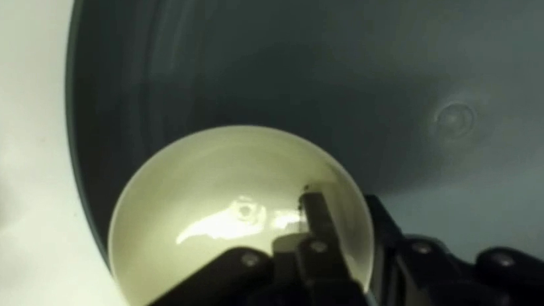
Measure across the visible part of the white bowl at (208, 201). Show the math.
True span: about 7.9 cm
Edge pixels: (110, 226), (364, 200)
Apparent span = sqrt((364 - 110)^2 + (226 - 200)^2) = 255 px
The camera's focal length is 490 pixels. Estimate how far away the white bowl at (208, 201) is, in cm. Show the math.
Depth = focal length * true span / apparent span = 490 * 7.9 / 255 = 15.2 cm
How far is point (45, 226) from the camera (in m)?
0.197
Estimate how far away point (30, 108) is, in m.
0.180
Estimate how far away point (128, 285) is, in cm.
15.7
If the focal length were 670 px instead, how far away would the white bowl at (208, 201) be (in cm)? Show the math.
Depth = focal length * true span / apparent span = 670 * 7.9 / 255 = 20.8 cm
